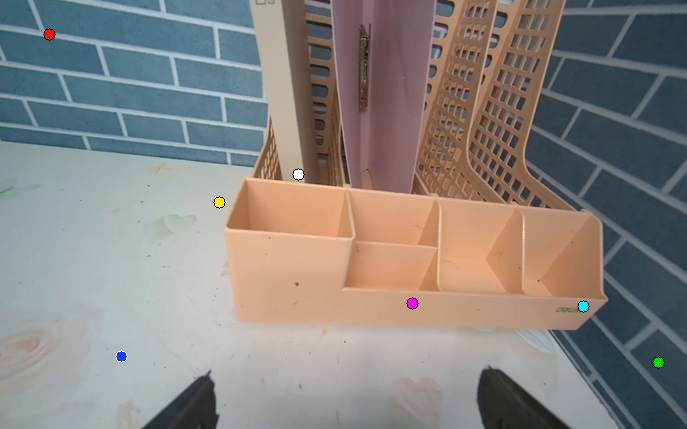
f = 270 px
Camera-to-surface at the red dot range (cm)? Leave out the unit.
36.8
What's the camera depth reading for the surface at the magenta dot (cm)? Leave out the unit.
22.2
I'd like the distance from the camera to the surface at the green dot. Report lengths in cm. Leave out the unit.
23.8
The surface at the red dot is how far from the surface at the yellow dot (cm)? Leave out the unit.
31.6
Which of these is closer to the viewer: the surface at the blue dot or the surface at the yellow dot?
surface at the blue dot
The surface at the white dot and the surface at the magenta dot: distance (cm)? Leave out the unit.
13.8
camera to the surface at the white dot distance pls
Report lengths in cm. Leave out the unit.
22.9
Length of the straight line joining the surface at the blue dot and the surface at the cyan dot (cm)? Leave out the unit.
38.4
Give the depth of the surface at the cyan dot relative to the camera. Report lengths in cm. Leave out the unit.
24.8
